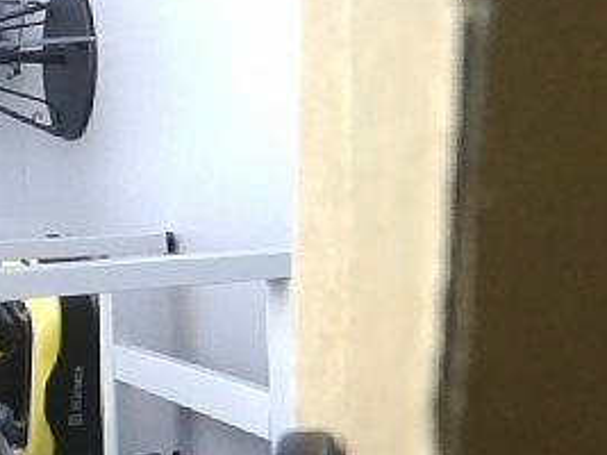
- which farther pixel (119, 126) or pixel (10, 7): Pixel (10, 7)
- how much farther pixel (23, 78) is than pixel (189, 51): 0.9m
- pixel (26, 205) vs pixel (196, 371) closest: Pixel (196, 371)
- distance from camera to pixel (19, 12): 3.2m
